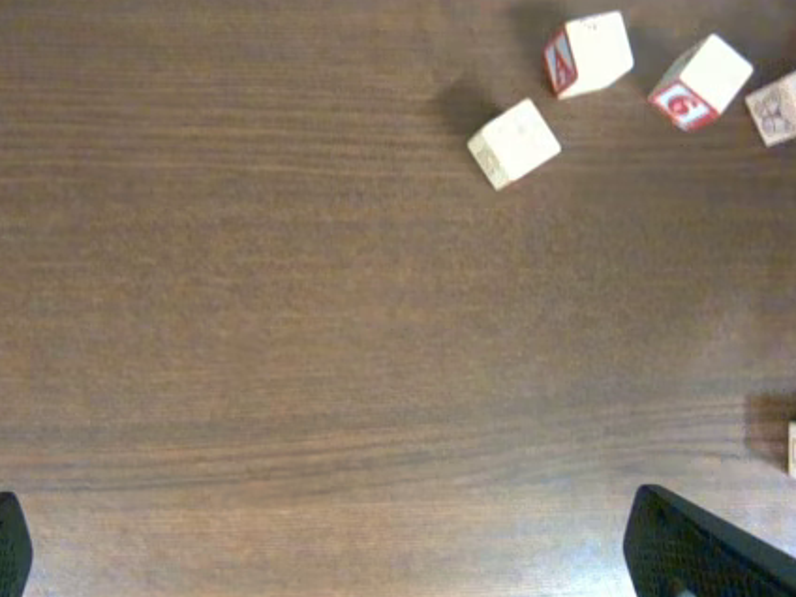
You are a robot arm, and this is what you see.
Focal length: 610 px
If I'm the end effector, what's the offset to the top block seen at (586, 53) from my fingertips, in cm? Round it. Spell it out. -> right: thirteen centimetres, then up: five centimetres, then forward: twenty-seven centimetres
